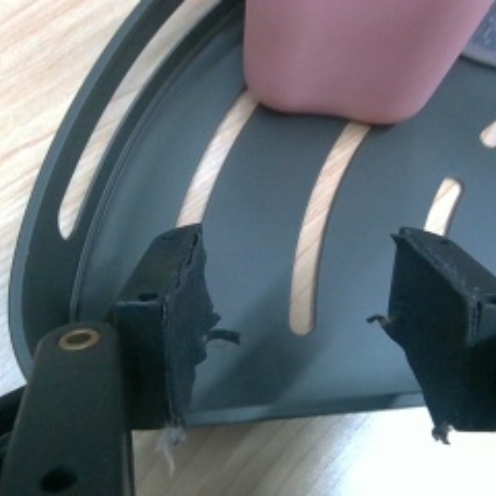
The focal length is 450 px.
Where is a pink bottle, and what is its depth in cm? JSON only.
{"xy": [350, 58], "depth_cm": 13.4}
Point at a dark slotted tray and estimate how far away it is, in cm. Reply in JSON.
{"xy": [335, 370], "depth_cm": 13.4}
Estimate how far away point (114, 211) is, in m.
0.147
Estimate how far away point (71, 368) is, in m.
0.061
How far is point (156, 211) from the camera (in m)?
0.148
